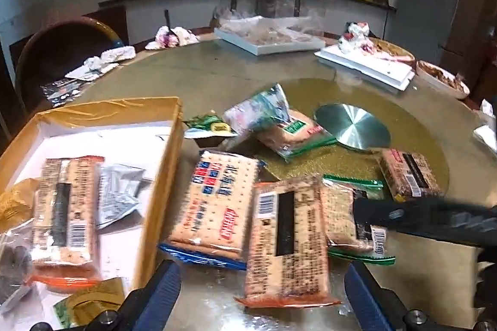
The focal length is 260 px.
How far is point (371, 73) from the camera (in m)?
0.527
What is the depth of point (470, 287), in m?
0.223
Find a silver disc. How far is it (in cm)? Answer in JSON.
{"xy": [351, 126], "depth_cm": 35.8}
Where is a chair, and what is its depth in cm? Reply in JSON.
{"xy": [64, 48], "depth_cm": 100.4}
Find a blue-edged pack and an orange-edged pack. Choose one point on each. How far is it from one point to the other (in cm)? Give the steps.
Blue-edged pack: pixel (218, 203), depth: about 21.4 cm
Orange-edged pack: pixel (287, 241), depth: about 18.4 cm
Gap across the image: about 5.9 cm
Depth gap = 21.4 - 18.4 = 3.0 cm
Distance = sqrt(gap across the image^2 + depth gap^2) = sqrt(5.9^2 + 3.0^2) = 6.6 cm
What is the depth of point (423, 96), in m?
0.528
